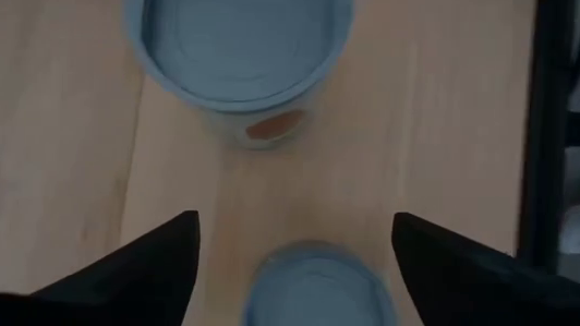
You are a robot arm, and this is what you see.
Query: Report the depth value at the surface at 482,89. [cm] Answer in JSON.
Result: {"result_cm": 19.2}
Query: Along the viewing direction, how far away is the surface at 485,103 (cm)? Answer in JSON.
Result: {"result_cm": 19.1}
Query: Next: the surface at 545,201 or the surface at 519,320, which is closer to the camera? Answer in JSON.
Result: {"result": "surface at 519,320"}
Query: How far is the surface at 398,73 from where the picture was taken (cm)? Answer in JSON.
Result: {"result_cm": 18.9}
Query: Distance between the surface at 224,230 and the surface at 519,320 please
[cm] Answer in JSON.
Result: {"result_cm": 13.5}
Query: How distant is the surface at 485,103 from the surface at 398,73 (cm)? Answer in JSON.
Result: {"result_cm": 4.9}
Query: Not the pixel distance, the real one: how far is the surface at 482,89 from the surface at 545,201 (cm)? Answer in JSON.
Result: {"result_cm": 6.5}
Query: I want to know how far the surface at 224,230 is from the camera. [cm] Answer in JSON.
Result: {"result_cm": 17.6}
